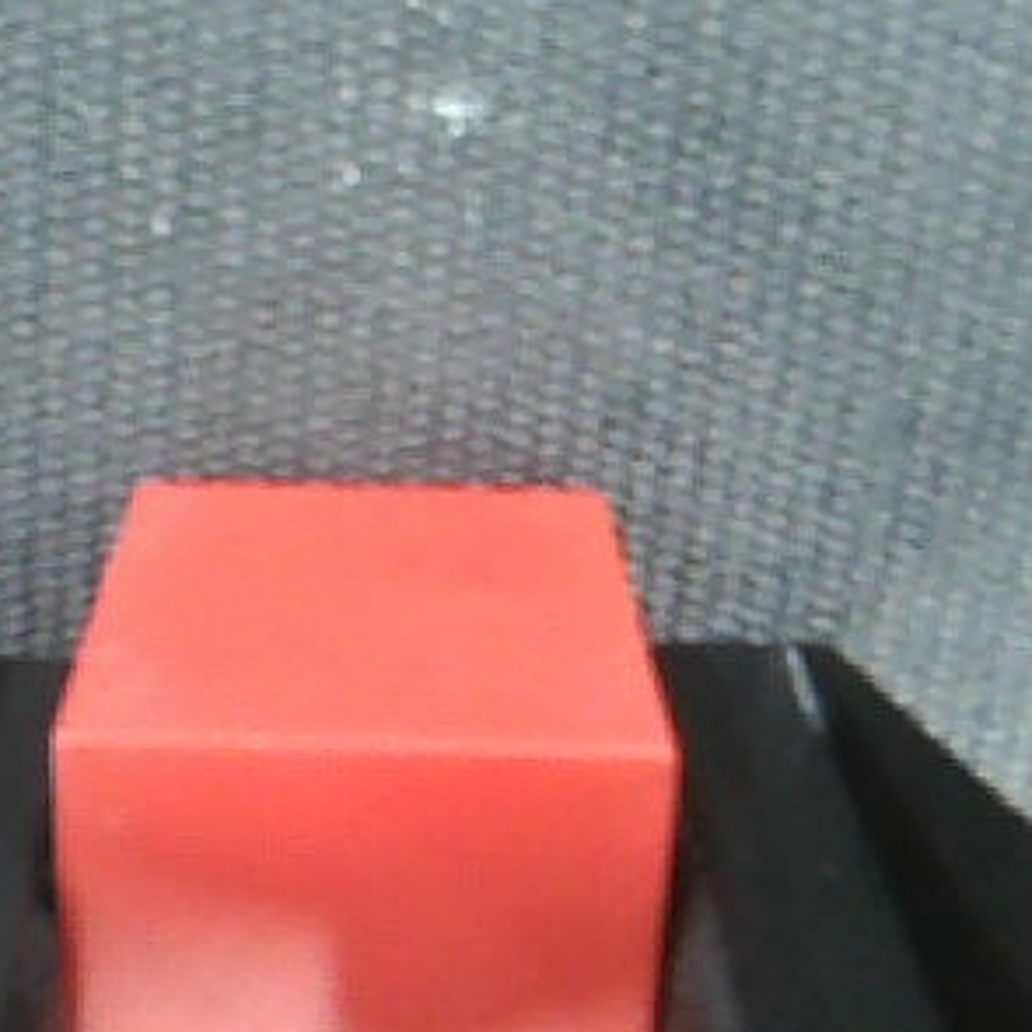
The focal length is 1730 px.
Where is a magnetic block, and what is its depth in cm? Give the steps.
Position in the image: (369, 757)
Endpoints: (57, 839), (669, 839)
Size in the image = 669 − 57 = 612 px
Real size ≈ 3.6 cm
Depth = focal length × real size ÷ size in the image = 1730 × 3.6 ÷ 612 = 10.2 cm
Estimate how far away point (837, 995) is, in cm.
8.7
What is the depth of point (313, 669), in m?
0.108
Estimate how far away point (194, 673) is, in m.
0.108
